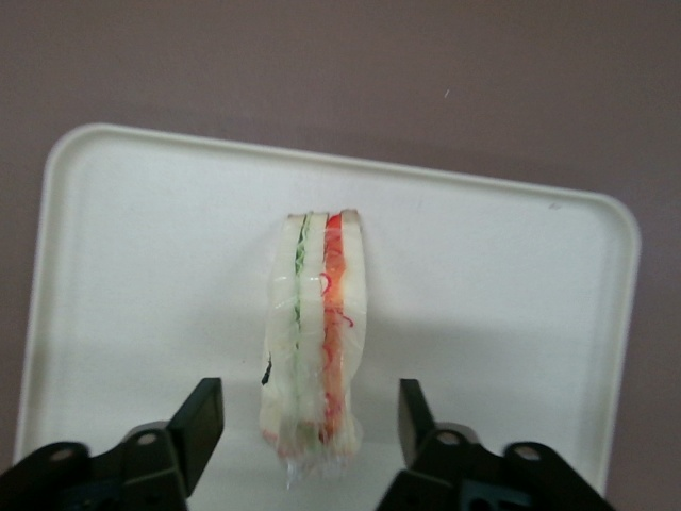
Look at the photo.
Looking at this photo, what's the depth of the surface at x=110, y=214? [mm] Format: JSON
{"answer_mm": 257}

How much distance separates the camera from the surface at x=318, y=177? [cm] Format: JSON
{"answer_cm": 26.5}

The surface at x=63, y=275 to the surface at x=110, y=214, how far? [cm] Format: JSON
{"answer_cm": 4.8}

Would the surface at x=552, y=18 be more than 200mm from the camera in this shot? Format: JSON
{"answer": true}

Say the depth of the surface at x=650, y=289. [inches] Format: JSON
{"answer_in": 11.0}

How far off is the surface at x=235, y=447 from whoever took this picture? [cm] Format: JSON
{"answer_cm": 26.5}

